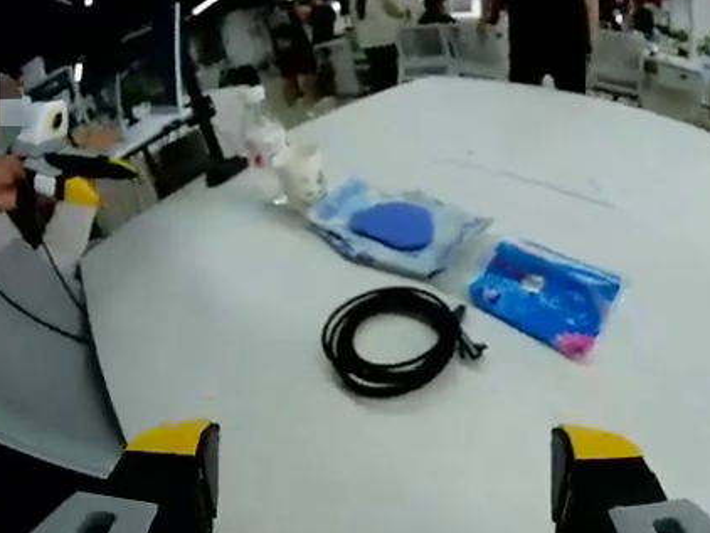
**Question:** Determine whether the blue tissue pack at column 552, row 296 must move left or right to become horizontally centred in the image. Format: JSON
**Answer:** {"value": "left"}

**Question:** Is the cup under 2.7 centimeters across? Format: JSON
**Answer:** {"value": false}

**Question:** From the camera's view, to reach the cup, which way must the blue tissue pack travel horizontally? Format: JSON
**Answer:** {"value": "left"}

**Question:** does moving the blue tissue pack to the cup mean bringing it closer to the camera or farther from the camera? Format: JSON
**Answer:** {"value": "farther"}

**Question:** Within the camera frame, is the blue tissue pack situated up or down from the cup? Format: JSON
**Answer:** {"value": "down"}

